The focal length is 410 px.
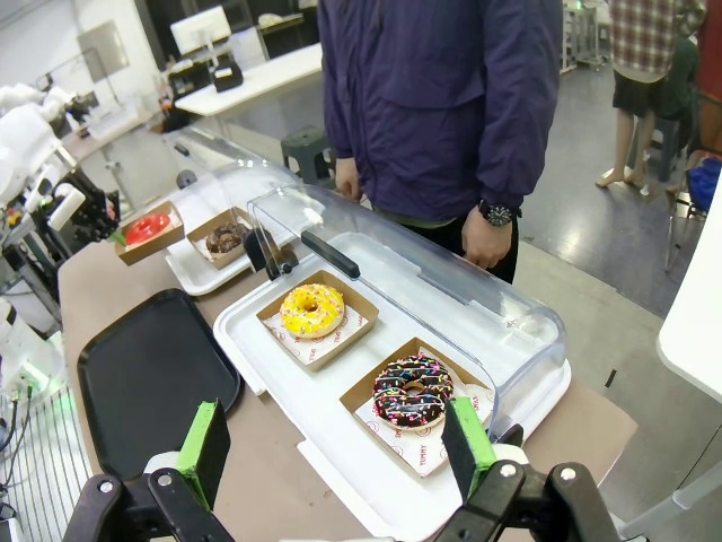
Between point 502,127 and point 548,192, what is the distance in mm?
1908

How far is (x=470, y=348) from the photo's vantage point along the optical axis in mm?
347

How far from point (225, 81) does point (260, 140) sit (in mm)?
1442

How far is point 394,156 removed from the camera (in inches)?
26.26

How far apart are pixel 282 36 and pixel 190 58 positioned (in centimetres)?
109.7

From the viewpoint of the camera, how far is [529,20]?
42.8 cm

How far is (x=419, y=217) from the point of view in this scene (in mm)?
742

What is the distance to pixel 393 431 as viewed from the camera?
453mm

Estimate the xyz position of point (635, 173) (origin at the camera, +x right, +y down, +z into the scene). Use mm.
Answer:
(1670, -645, 2048)

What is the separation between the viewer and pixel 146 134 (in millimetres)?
3622

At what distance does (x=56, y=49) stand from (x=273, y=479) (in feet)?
16.55

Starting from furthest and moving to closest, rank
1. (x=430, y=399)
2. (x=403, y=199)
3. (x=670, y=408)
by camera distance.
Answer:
(x=670, y=408), (x=403, y=199), (x=430, y=399)

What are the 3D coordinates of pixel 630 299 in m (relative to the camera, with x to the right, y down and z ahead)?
(1.143, 0.087, 1.484)

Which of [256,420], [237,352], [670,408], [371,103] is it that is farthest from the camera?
[670,408]

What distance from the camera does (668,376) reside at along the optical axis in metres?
1.18

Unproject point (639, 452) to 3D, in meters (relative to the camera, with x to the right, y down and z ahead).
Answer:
(0.902, 0.562, 1.030)

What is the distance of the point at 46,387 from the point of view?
2.376 feet

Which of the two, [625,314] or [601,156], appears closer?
[625,314]

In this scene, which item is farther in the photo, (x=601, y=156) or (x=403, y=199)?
(x=601, y=156)

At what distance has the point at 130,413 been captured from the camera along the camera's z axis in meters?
0.55

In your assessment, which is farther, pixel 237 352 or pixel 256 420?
pixel 237 352

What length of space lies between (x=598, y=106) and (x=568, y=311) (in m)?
2.50

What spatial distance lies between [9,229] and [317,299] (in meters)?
1.63
